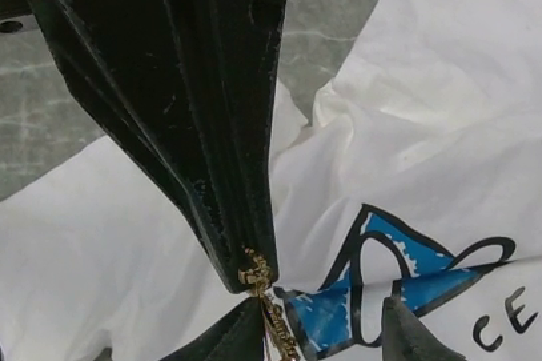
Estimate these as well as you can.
1. Distance of the white cloth near x=470, y=124 from the lens in millimetres? Reply in plain English.
The white cloth near x=470, y=124 is at a depth of 373 mm.
2. Find the left/right offset of the white cloth near x=470, y=124 relative to the tips of the gripper. (Unit: millimetres) Reply in plain English.
The side offset from the fingertips to the white cloth near x=470, y=124 works out to 96 mm to the right.
